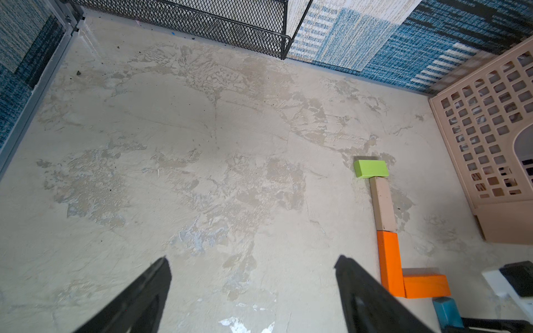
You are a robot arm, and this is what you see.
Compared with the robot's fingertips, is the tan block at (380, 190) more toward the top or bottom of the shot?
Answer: Top
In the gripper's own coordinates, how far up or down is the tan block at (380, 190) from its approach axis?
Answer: 108 mm down
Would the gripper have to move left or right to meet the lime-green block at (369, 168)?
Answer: Right
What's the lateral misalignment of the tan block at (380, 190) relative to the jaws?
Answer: 218 mm right
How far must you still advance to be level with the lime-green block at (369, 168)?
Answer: 244 mm
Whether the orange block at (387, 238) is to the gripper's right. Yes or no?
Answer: Yes
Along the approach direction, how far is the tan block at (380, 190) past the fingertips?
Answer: 220 mm
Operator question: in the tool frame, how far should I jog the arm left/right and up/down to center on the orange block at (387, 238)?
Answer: 213 mm right / 160 mm down
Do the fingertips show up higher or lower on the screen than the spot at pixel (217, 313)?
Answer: Higher
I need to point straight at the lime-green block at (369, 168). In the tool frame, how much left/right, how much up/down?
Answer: 202 mm right / 78 mm down
